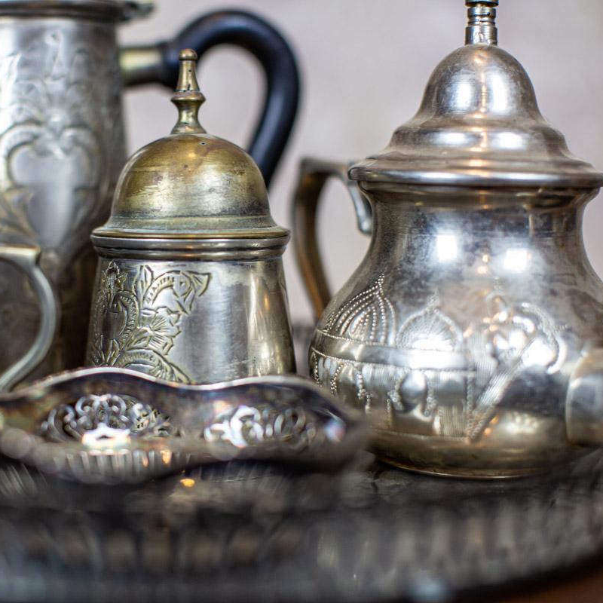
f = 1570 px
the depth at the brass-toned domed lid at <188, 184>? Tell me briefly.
It's 0.574 m away.
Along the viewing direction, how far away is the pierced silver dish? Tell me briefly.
I'd estimate 0.561 m.
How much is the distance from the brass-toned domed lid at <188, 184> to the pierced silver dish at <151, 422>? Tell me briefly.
I'd say 0.089 m.
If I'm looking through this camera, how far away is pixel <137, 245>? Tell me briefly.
Approximately 0.573 m.
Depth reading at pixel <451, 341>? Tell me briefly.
Maybe 0.545 m.
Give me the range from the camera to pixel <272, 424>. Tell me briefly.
The depth is 0.554 m.
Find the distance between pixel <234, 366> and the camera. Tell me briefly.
0.575 m.
